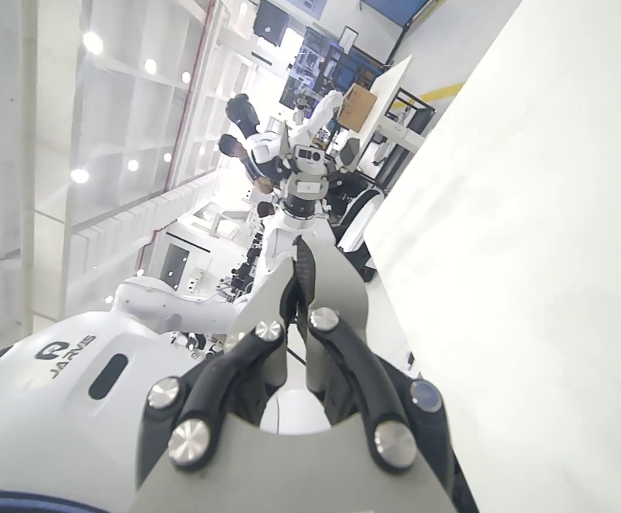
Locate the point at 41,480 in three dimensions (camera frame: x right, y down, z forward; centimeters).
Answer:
(-27.6, 23.0, 25.8)

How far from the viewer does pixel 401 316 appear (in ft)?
1.434

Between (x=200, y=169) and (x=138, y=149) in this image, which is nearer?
(x=138, y=149)

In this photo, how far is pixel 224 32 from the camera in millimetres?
4937

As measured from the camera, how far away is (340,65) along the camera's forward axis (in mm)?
4155

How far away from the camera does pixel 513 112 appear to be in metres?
0.405

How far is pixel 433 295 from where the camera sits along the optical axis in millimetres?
391

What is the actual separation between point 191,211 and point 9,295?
10.966ft

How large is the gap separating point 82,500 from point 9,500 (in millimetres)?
63

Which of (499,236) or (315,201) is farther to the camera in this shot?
(315,201)

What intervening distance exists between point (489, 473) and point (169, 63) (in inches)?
248.95

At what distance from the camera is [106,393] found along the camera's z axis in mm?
324

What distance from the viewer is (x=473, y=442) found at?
248 mm

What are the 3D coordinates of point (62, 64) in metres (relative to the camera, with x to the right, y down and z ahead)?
(-2.784, -2.157, 2.901)

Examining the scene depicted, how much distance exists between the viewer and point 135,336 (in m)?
0.402

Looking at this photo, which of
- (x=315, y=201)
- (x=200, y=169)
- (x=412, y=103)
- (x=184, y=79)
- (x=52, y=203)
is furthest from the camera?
(x=200, y=169)

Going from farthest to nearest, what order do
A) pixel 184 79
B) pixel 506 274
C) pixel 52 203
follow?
pixel 184 79 > pixel 52 203 > pixel 506 274

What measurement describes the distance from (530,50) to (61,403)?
0.806 metres

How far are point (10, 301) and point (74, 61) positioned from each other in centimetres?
369.8

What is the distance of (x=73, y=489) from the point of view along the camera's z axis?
0.875 feet

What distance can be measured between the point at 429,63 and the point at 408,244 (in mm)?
3136

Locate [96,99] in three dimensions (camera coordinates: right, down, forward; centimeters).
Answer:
(-301.3, -221.6, 365.9)
